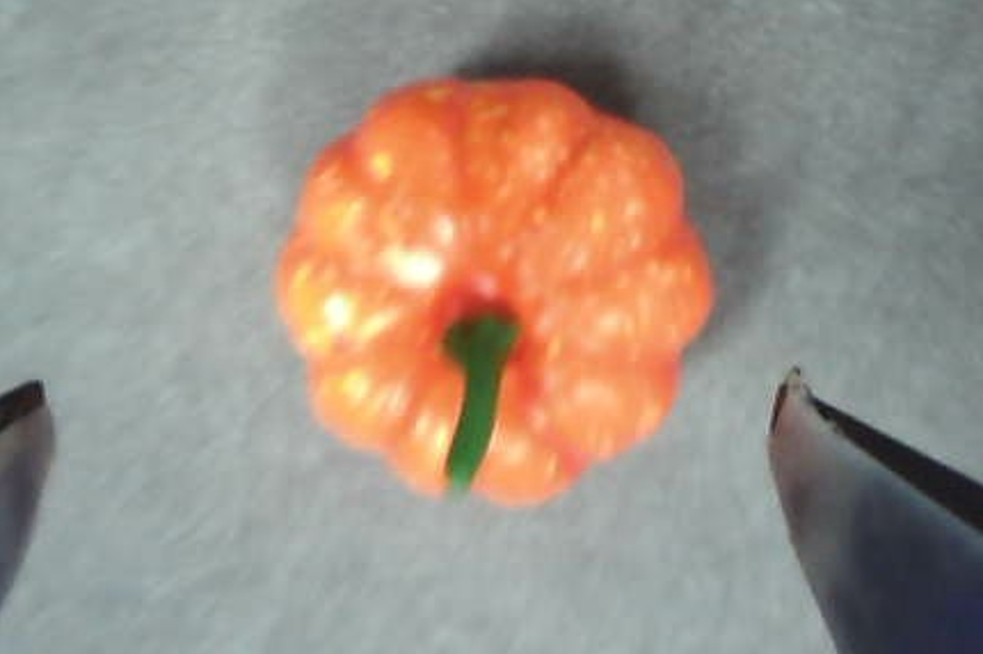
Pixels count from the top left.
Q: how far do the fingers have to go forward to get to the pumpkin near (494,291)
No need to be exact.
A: About 2in.
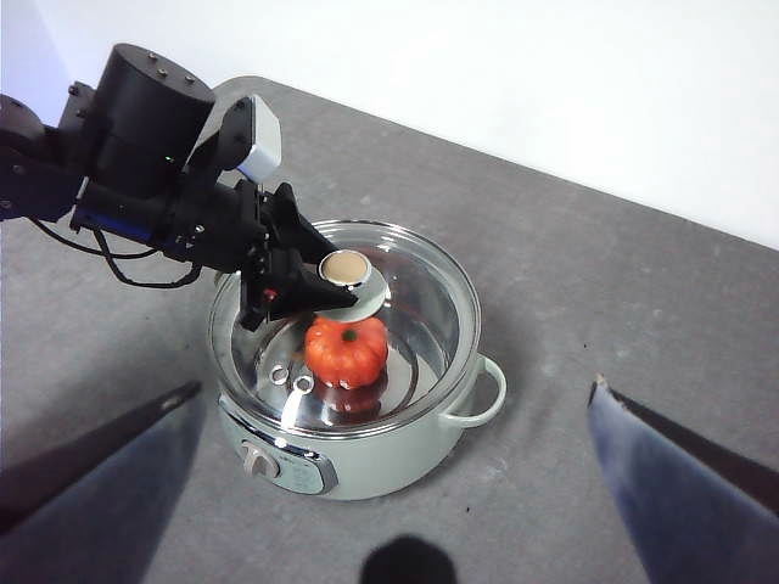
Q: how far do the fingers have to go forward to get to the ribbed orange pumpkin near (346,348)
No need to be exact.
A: About 13in.
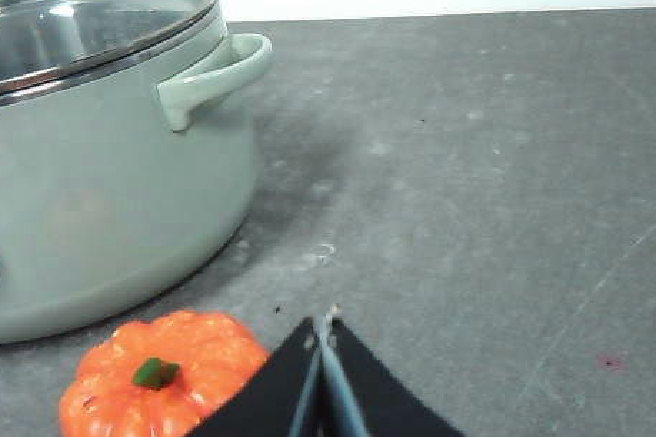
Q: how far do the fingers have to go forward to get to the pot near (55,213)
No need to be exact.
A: About 6in.
